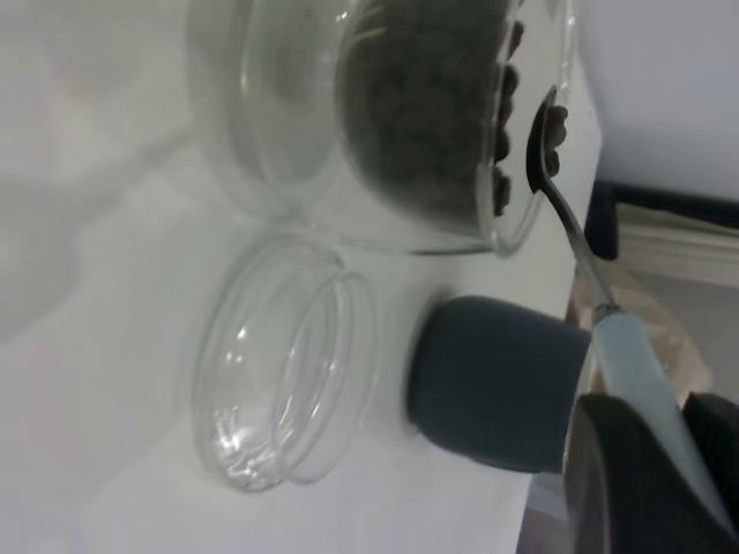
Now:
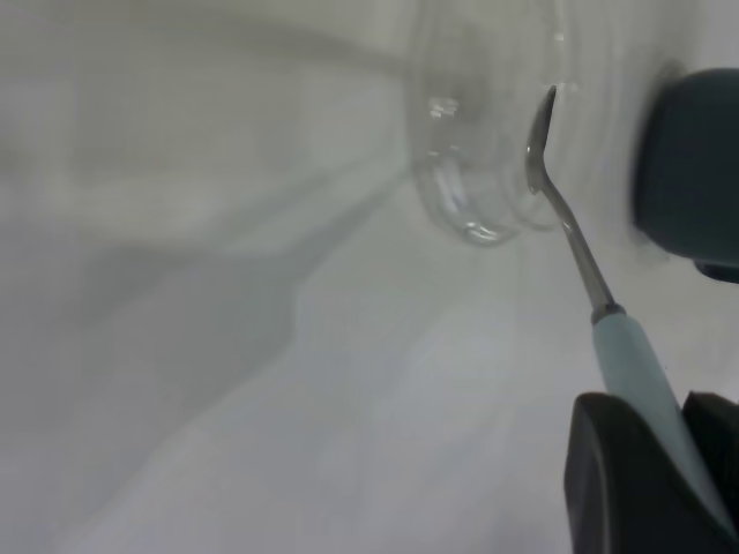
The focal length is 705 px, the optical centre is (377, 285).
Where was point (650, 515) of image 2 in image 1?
on the gripper
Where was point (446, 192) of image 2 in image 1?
[229, 443]
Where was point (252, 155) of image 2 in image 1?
[37, 463]
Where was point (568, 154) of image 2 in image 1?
[346, 381]
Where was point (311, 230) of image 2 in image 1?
[90, 513]
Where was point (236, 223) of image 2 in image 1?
[15, 527]
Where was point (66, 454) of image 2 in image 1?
out of view
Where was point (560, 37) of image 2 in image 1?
[339, 293]
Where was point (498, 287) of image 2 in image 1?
[276, 511]
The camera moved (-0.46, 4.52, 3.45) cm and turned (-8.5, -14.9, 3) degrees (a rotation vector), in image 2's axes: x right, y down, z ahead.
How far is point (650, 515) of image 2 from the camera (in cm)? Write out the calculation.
Same point in image 1: it moves with the camera, so can't triangulate
Depth: about 8.4 cm
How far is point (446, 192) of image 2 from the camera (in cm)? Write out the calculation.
Same point in image 1: (229, 443)
Lens distortion: small
With the camera's turn undone = (229, 443) rotated by (8.5, 14.9, -3) degrees = (421, 336)
Disparity in y = 336 - 192 = 144 px
Pixels from centre = 336 - 285 = 51 px
Depth = (focal length * move down - pixels from centre * move ahead) / disparity = (705 * 4.52 - 51 * 3.45) / 144 = (3186.6 - 175.95) / 144 = 3010.65 / 144 = 20.9 cm
